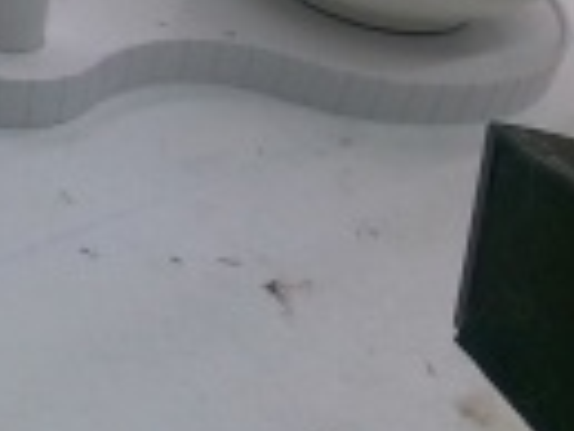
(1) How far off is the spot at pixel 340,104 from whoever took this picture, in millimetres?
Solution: 313 millimetres.
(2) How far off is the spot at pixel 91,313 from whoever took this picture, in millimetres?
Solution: 215 millimetres.
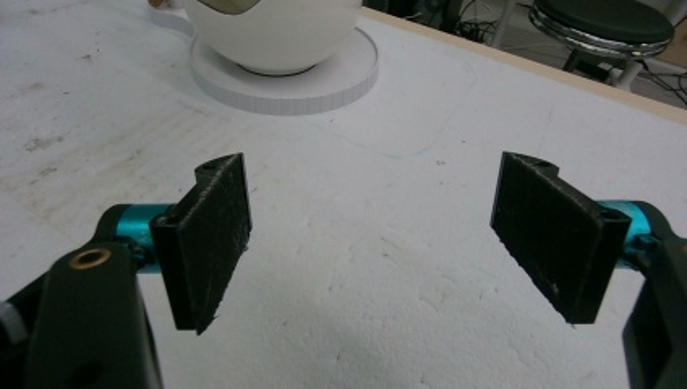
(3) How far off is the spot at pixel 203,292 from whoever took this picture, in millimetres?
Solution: 80 millimetres.
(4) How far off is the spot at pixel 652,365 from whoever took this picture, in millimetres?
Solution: 65 millimetres.
